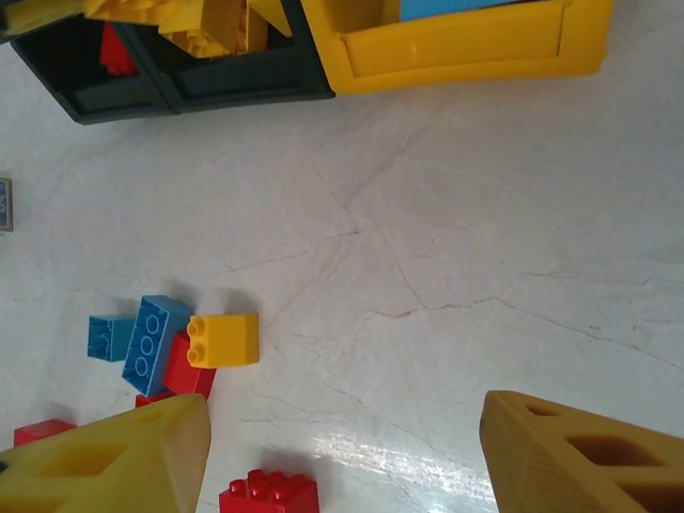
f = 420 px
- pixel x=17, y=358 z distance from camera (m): 0.424
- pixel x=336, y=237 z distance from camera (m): 0.246
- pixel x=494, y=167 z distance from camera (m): 0.204
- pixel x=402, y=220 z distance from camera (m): 0.227
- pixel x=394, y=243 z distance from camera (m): 0.228
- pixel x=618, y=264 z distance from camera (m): 0.177
